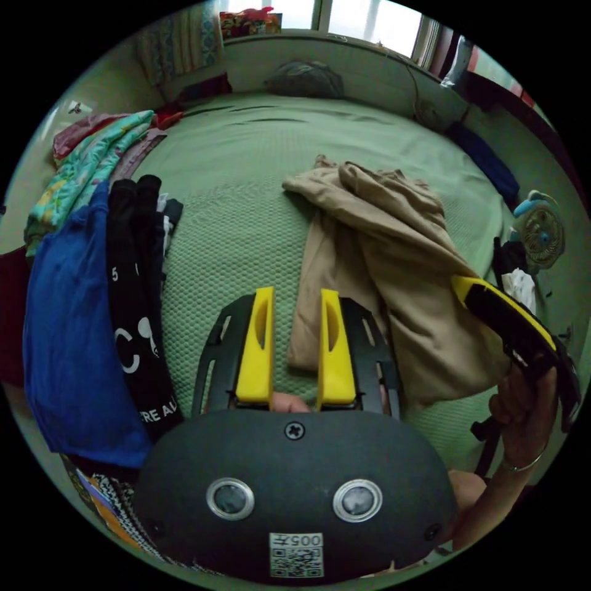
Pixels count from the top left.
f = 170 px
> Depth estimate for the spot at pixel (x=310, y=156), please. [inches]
10.5in
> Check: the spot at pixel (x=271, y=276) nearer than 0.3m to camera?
yes
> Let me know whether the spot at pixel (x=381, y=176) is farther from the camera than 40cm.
no
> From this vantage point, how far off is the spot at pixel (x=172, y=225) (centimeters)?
19.1cm
